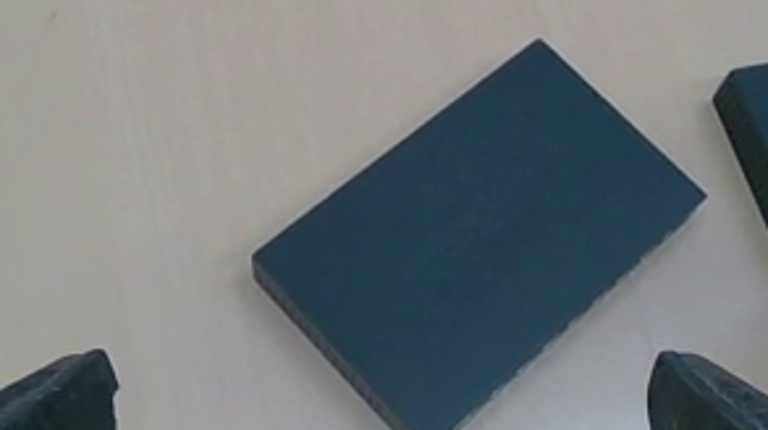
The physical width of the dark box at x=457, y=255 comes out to ten centimetres.
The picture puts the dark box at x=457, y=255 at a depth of forty centimetres.
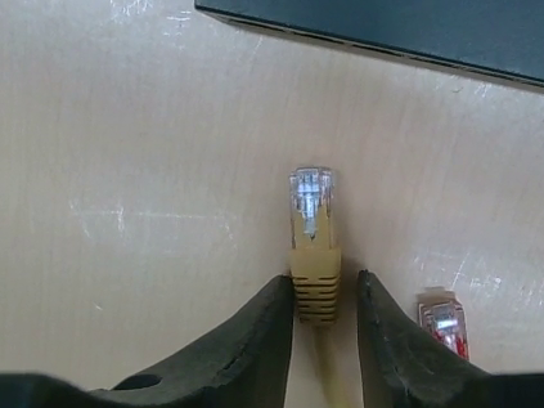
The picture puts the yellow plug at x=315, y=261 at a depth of fourteen centimetres.
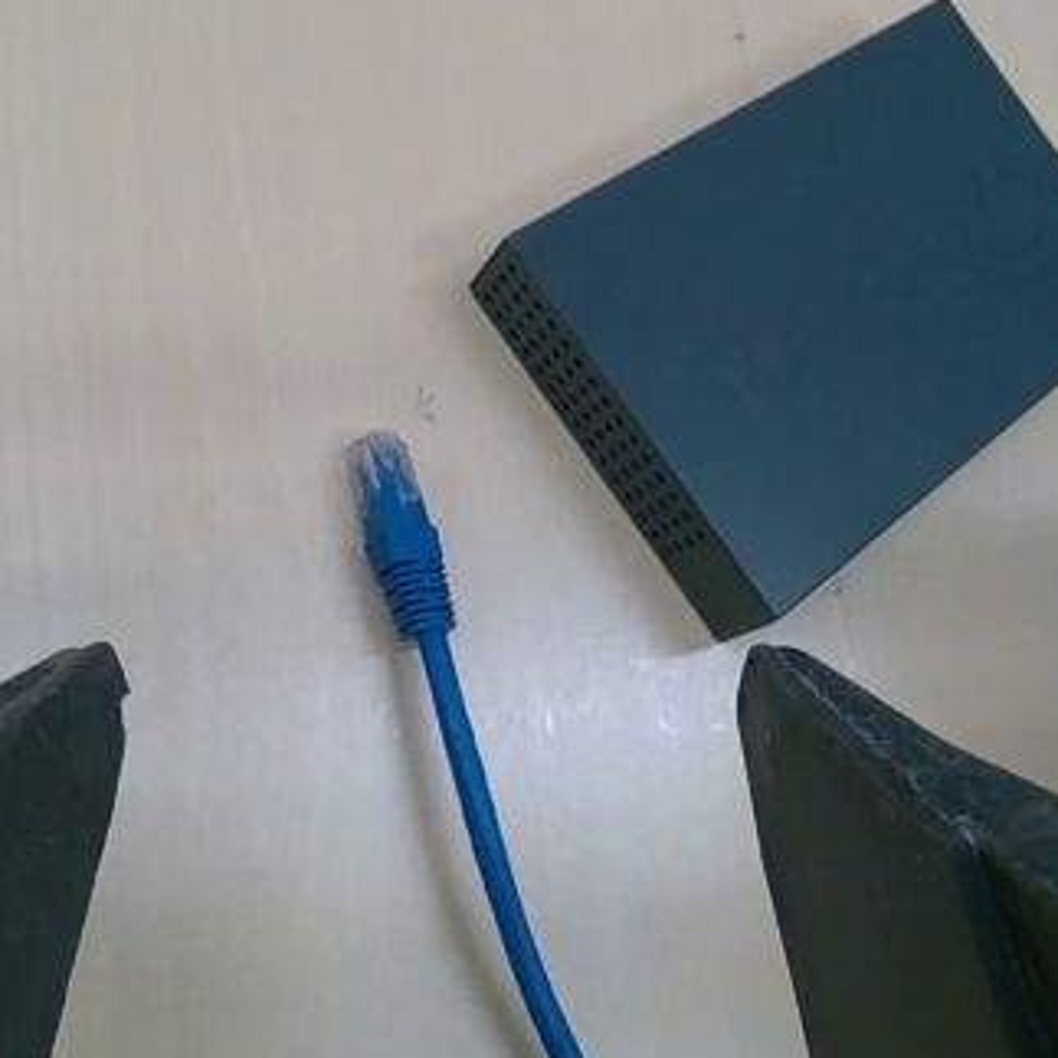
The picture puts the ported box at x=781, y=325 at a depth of twenty-nine centimetres.
